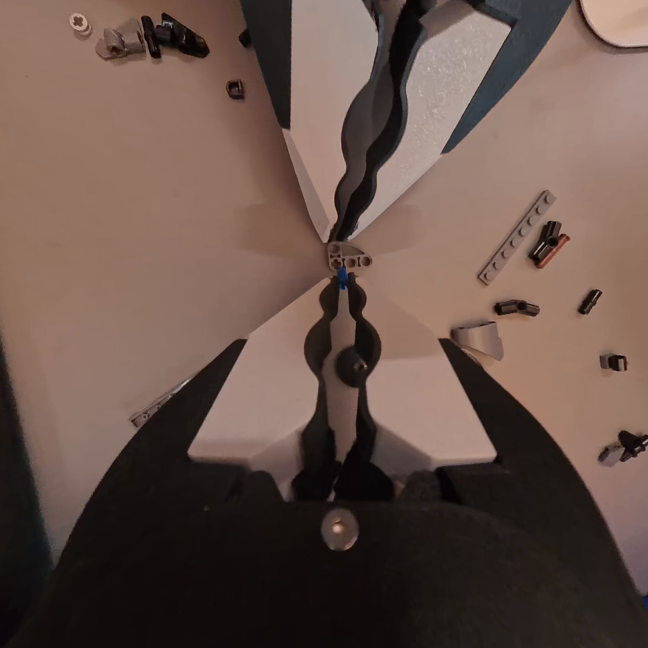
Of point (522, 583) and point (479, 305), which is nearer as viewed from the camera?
point (522, 583)

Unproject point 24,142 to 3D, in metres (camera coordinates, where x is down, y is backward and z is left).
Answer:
(-0.088, -0.158, 0.143)

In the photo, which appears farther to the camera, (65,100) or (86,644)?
(65,100)

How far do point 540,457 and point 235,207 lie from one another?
16.3 cm

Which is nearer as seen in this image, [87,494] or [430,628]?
[430,628]

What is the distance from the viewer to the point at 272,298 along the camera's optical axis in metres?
0.17

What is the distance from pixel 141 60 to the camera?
15.6 centimetres

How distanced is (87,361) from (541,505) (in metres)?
0.20

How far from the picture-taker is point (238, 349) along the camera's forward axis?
0.09 meters

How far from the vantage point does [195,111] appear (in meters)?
0.16

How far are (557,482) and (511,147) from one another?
184 mm

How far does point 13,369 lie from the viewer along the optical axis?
0.17 m

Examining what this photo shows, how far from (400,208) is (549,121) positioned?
0.335ft

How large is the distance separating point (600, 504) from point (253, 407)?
0.25 m

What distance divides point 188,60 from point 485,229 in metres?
0.18

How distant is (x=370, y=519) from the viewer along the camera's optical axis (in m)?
0.05

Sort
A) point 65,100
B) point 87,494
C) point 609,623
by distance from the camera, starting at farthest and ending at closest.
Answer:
point 87,494
point 65,100
point 609,623

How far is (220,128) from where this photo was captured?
0.530ft

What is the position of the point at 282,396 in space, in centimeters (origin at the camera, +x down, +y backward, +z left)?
(1.7, -7.8, 0.9)

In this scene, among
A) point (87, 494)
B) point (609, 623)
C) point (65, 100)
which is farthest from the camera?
point (87, 494)

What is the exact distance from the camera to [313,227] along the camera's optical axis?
170mm

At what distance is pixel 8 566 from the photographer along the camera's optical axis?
0.545 feet

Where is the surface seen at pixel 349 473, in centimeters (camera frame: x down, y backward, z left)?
(8.5, -18.6, -1.6)
